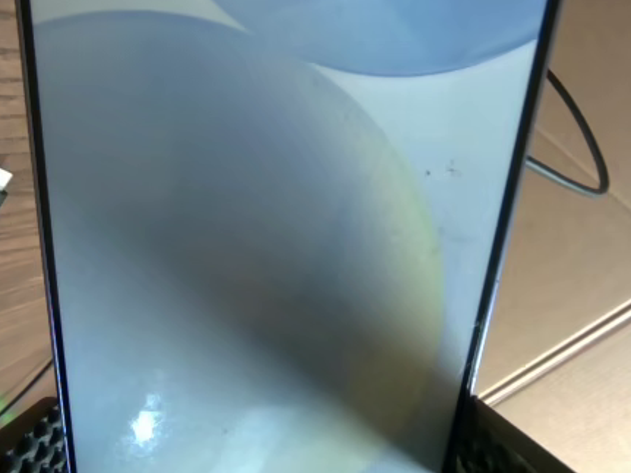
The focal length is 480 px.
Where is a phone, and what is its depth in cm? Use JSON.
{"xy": [278, 132], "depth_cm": 6.9}
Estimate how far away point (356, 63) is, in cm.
6.6
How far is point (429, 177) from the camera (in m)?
0.072
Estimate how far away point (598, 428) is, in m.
0.760
